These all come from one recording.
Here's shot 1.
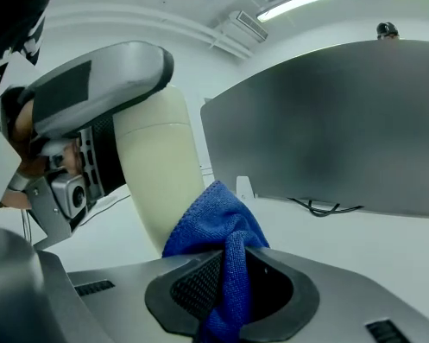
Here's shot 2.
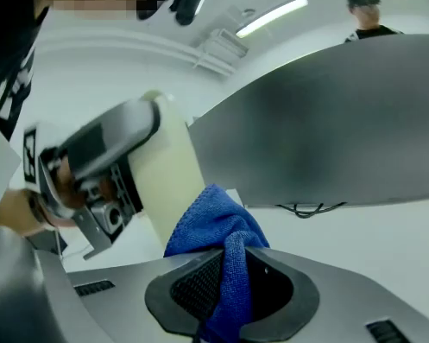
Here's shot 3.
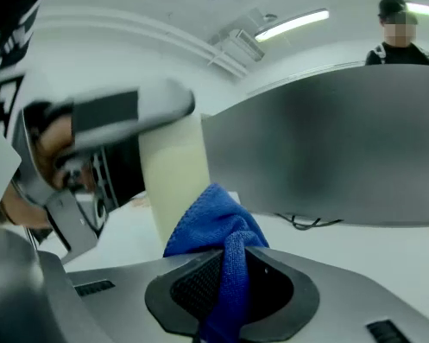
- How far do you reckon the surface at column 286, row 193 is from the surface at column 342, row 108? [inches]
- around 7.1 inches
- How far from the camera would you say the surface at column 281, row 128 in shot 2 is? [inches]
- around 8.3 inches
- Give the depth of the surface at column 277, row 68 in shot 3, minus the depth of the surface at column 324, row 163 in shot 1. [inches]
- 73.2 inches
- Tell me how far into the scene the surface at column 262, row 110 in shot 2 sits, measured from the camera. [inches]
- around 8.8 inches
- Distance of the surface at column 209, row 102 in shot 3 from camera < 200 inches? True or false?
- true
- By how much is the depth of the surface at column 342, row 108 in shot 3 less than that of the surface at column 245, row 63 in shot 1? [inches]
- 88.3 inches
